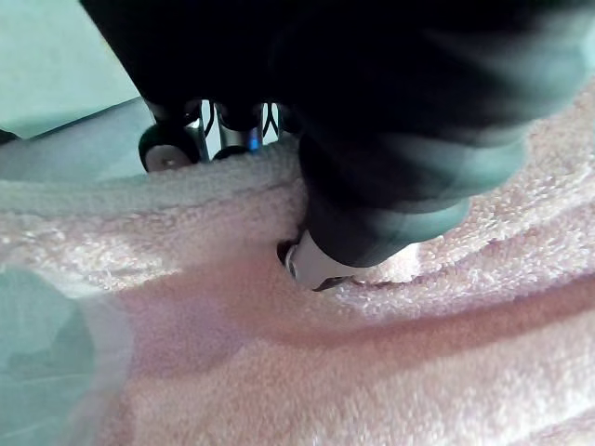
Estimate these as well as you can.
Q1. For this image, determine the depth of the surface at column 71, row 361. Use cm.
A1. 14.8

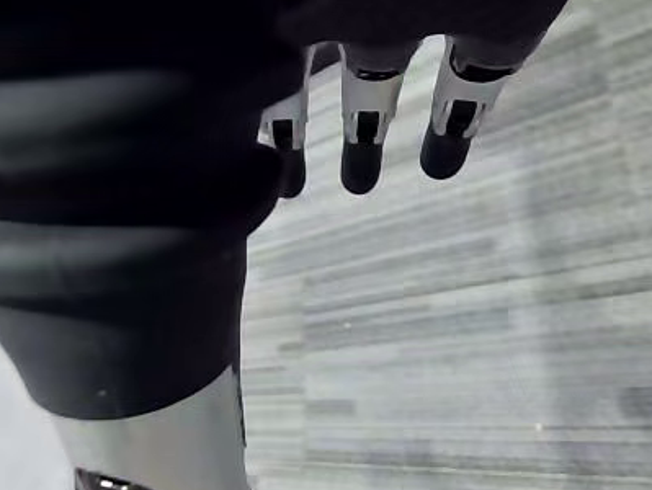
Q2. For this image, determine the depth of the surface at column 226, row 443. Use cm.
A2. 6.4

